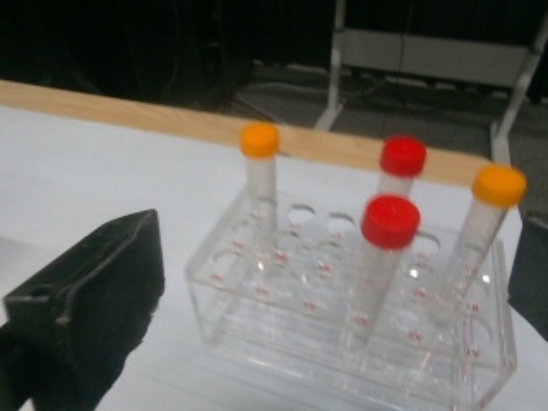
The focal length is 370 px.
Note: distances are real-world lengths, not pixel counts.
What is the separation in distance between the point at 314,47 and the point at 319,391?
7.048ft

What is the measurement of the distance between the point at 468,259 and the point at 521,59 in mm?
1551

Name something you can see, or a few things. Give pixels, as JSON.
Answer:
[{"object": "clear plastic rack", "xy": [293, 315]}]

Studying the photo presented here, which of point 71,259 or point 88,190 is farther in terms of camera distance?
point 88,190

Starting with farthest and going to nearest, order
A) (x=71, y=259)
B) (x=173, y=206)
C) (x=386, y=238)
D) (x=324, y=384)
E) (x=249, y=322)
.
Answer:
(x=173, y=206)
(x=249, y=322)
(x=324, y=384)
(x=386, y=238)
(x=71, y=259)

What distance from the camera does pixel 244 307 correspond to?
0.250m

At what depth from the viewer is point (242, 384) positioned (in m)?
0.217

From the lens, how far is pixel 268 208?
0.720ft

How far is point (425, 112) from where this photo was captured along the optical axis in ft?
5.843

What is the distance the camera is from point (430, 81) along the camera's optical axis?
1.966 meters

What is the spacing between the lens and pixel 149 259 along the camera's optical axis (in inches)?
3.28

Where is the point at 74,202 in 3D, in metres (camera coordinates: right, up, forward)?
(-0.180, 0.002, 0.347)

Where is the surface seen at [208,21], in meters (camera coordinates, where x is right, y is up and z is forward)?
(-0.275, 0.776, 1.579)

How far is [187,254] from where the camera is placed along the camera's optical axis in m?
0.295

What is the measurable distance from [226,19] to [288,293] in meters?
1.649

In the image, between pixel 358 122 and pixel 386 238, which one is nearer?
pixel 386 238

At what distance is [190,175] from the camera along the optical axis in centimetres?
37.5

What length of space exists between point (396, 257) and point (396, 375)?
107 mm
